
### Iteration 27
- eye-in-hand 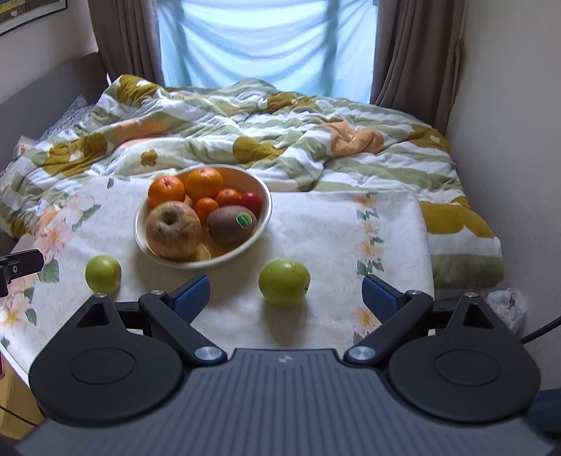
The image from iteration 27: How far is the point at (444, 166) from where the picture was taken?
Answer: 30 inches
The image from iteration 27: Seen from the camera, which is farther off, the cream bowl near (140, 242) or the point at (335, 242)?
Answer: the point at (335, 242)

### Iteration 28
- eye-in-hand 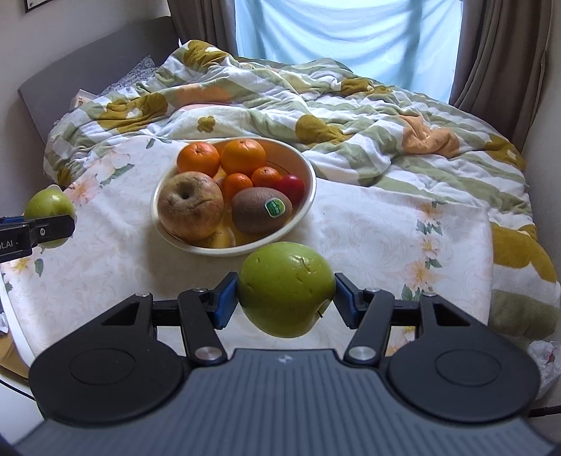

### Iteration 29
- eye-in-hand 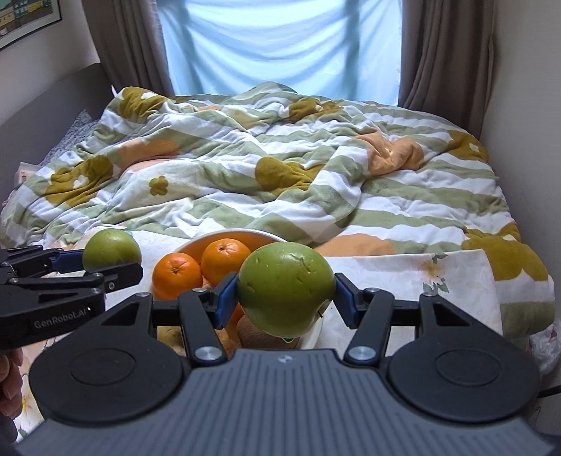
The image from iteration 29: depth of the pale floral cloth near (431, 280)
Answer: 11 inches

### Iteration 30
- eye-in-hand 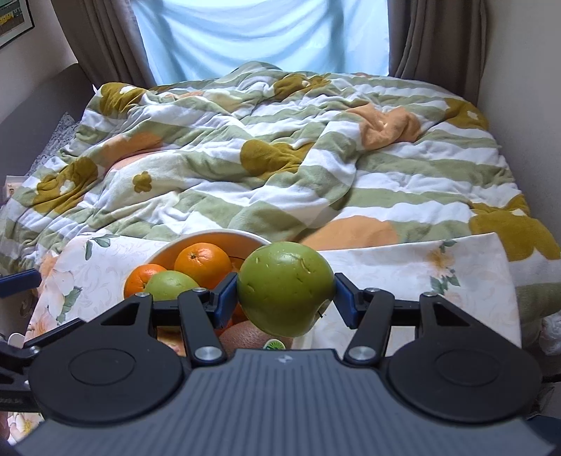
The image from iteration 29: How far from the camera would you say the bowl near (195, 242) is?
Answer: 12 inches
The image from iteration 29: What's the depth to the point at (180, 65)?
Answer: 50 inches
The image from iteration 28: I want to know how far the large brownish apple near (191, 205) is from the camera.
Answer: 9 inches
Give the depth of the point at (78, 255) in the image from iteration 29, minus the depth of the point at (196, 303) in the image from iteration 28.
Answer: 3 inches
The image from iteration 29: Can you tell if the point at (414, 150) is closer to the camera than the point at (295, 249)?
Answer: no
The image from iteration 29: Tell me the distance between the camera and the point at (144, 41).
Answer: 40 inches
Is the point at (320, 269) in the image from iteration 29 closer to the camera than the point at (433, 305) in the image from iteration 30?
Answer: no
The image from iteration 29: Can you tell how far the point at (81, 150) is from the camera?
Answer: 33 inches
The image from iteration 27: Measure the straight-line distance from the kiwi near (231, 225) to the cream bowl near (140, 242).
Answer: 5 inches
